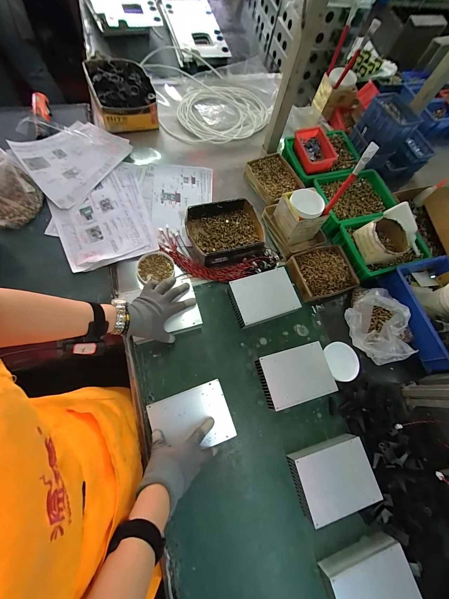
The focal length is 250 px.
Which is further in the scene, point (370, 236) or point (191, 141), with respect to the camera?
point (191, 141)

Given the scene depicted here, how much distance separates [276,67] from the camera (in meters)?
1.102

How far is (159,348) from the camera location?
0.612 metres

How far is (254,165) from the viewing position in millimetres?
827

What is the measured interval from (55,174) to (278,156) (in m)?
0.709

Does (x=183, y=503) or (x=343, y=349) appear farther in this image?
(x=343, y=349)

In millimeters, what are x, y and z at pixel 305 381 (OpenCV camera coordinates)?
(187, 189, 577)

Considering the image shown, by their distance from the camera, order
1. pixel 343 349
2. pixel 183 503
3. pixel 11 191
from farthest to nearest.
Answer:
pixel 11 191
pixel 343 349
pixel 183 503

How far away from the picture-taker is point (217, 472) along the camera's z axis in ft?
1.767

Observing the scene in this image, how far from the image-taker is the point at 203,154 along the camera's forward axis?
88.2cm

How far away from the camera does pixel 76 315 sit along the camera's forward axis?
44.3 cm

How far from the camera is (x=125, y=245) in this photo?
0.701 metres

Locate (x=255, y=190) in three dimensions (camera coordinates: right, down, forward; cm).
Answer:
(10.2, -35.5, 81.7)

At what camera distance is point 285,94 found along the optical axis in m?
0.744

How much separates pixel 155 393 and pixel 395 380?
60.5 cm

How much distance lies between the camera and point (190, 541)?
1.608ft

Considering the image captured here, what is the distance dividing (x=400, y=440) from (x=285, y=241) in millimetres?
563

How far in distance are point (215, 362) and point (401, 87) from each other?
47.19 inches

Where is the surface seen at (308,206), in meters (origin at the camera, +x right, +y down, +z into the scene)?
(0.227, -0.251, 0.677)

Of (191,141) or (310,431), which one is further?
(191,141)

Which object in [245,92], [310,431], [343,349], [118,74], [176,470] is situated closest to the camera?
[176,470]

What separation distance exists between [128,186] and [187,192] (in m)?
0.182

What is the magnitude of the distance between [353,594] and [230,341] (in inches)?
20.37
